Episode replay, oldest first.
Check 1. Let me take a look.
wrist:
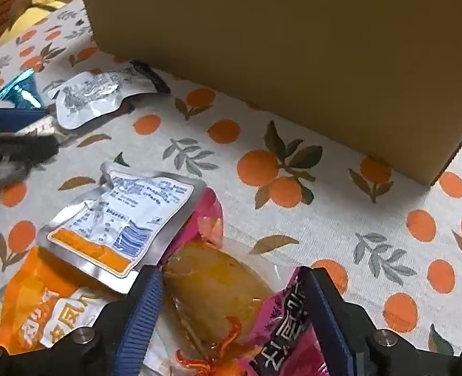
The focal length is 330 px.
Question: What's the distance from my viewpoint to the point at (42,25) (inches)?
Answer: 13.4 inches

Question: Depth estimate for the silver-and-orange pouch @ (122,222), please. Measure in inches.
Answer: 5.8 inches

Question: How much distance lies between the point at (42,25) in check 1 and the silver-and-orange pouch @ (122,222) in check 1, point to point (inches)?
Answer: 14.2 inches

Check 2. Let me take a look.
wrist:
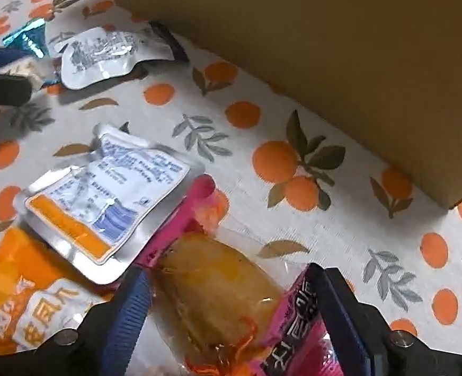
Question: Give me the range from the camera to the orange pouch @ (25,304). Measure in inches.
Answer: 4.3 inches

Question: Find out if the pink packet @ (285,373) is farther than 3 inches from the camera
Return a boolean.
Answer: true

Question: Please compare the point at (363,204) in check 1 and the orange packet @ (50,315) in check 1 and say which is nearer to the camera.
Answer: the orange packet @ (50,315) in check 1

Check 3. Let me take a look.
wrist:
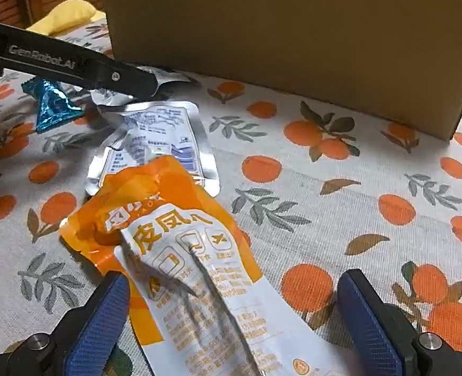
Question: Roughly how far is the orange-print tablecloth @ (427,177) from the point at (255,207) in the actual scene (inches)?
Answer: 4.2 inches

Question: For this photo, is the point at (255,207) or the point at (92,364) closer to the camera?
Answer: the point at (92,364)

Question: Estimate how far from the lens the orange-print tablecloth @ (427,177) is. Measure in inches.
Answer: 6.6 inches

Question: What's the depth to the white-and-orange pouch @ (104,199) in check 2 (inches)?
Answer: 5.2 inches

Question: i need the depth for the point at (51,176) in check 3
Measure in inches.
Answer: 6.8 inches

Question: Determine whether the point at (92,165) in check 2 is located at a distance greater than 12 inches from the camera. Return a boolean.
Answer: false

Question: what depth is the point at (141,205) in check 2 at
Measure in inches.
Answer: 5.2 inches

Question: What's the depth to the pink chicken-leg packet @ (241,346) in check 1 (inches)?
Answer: 4.4 inches

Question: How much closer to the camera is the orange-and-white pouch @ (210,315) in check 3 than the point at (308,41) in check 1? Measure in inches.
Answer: 2.2 inches

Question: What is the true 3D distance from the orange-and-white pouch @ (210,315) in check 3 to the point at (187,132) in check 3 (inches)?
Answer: 4.6 inches

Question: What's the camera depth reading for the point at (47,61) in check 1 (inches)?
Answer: 11.0 inches

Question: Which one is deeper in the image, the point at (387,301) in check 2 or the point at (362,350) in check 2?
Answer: the point at (387,301) in check 2

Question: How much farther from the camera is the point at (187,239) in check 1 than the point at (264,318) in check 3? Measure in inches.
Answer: 1.8 inches

